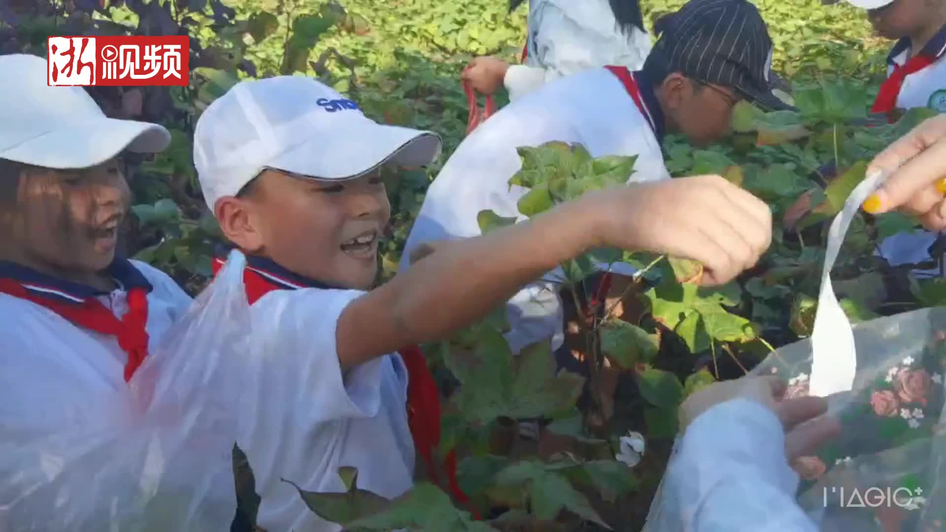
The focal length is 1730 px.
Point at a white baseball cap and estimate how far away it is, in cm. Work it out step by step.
Location: (296, 136)
Edge pixels: (194, 136), (438, 136)
Size in the image = 438 - 194 = 244 px
Physical size ≈ 24.1 cm
Distance from the camera = focal length * physical size / size in the image = 1730 * 24.1 / 244 = 170.9 cm
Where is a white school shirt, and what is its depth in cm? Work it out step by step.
Location: (496, 162)
Edge pixels: (403, 270), (633, 74)
Size in the image = sqrt((633 - 403)^2 + (270 - 74)^2) = 302 px
Physical size ≈ 37.6 cm
Distance from the camera = focal length * physical size / size in the image = 1730 * 37.6 / 302 = 215.4 cm
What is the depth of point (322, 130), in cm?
168.9
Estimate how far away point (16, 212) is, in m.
1.647
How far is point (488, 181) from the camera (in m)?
2.120
